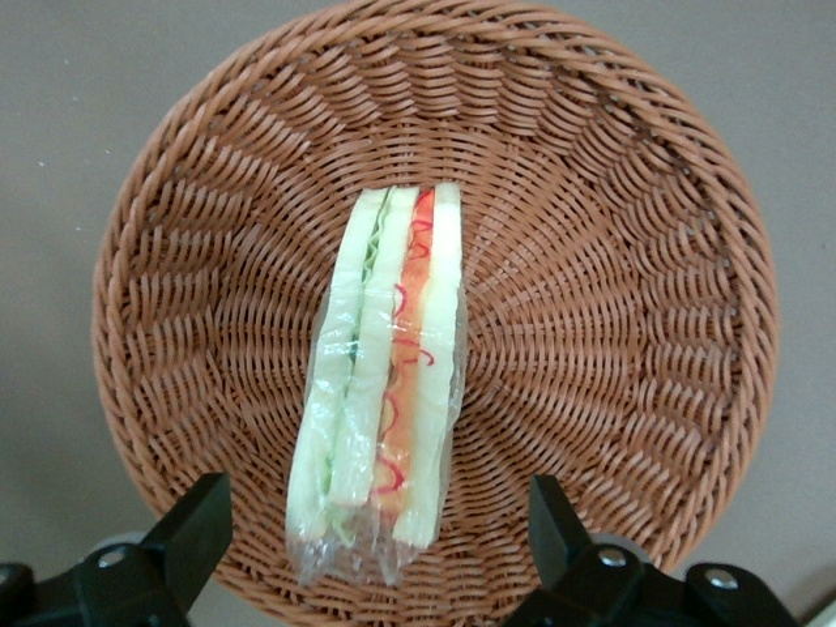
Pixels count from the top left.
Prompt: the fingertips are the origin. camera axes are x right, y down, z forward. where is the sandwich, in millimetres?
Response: 0, -33, 3

